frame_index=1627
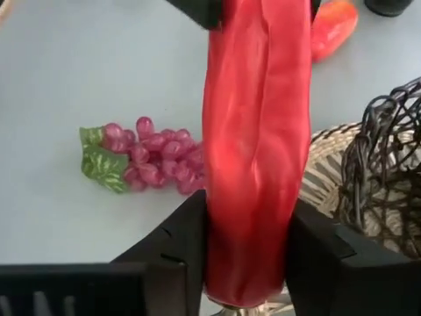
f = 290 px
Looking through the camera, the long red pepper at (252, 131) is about 3.1 inches away.
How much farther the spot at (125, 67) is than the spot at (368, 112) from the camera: 6.2 inches.
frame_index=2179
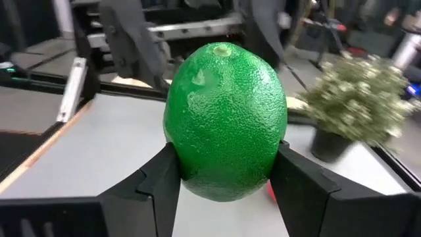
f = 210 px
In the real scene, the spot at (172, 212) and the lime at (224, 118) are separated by 1.6 inches, point to point.
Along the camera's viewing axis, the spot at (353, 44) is 156.9 inches out.
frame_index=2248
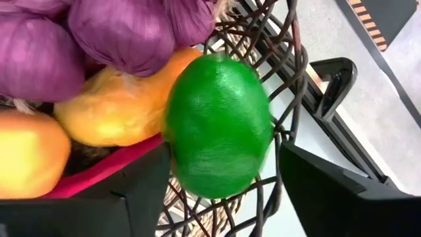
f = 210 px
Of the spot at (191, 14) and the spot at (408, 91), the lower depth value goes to the spot at (191, 14).
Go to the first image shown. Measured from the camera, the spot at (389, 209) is 11.2 inches away.
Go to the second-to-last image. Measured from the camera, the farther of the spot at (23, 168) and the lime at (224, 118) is the spot at (23, 168).
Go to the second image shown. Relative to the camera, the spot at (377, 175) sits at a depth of 17.6 inches.
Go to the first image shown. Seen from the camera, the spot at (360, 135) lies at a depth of 7.9 inches.
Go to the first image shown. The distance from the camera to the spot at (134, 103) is 13.4 inches.
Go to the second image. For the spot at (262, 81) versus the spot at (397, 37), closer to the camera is the spot at (262, 81).
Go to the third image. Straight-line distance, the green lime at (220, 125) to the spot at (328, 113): 7.4 inches.
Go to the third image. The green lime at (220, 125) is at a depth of 4.1 inches.
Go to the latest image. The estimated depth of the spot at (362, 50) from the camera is 51.8 inches.
